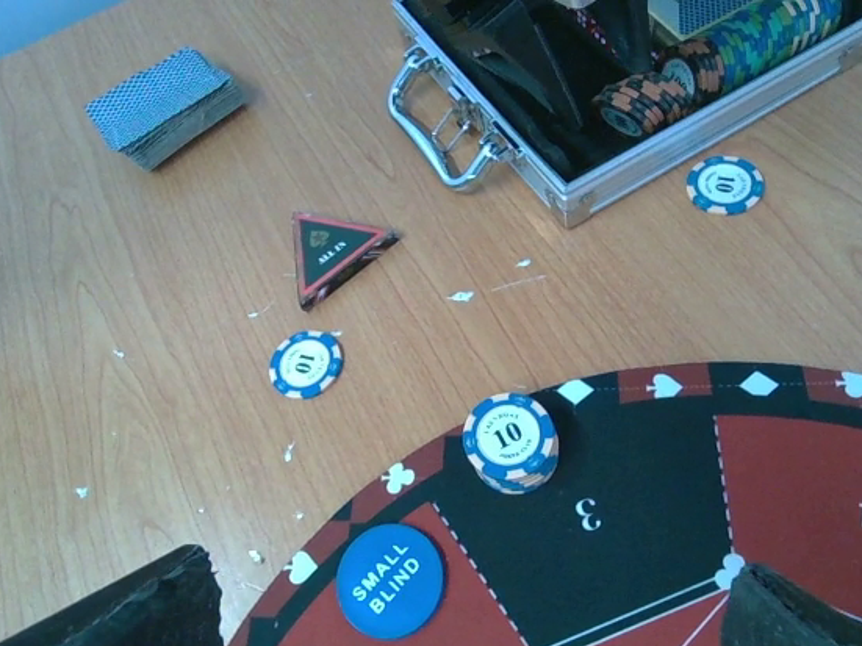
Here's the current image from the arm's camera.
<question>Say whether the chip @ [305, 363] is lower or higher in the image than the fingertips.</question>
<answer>higher</answer>
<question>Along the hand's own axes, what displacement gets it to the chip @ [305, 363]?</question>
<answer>left by 9.0 centimeters, down by 7.4 centimeters, forward by 22.0 centimeters</answer>
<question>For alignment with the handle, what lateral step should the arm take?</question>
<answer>left by 3.5 centimeters</answer>
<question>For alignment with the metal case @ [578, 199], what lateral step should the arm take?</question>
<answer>right by 5.3 centimeters</answer>
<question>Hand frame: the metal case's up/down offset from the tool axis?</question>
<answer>up by 0.5 centimeters</answer>
